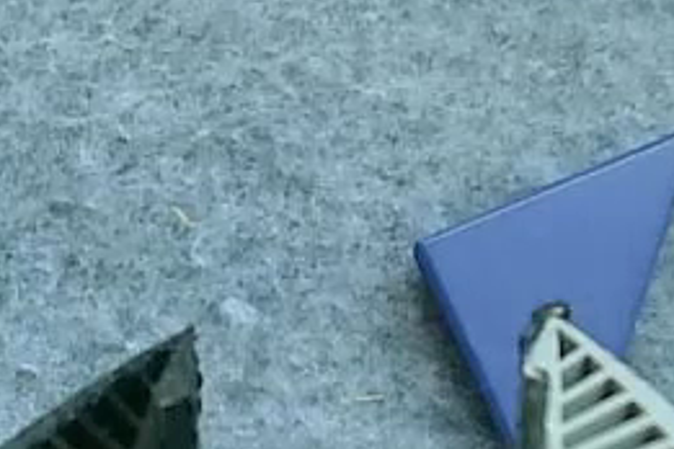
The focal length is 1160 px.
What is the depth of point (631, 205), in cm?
17.5
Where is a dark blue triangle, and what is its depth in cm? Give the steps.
Position in the image: (566, 264)
Edge pixels: (550, 186), (621, 352)
Apparent size = √((621 - 550)² + (352 - 186)²) = 181 px
Physical size ≈ 2.6 cm
Depth = focal length × physical size / apparent size = 1160 × 2.6 / 181 = 16.7 cm
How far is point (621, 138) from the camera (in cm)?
18.8
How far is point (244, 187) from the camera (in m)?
0.19
